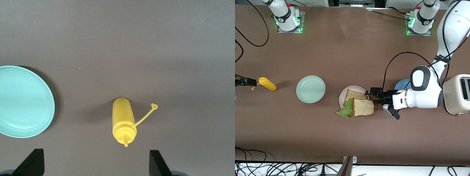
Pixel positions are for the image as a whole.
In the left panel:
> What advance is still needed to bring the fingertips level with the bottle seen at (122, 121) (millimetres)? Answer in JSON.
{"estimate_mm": 191}
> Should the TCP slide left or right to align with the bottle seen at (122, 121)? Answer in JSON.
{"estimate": "right"}
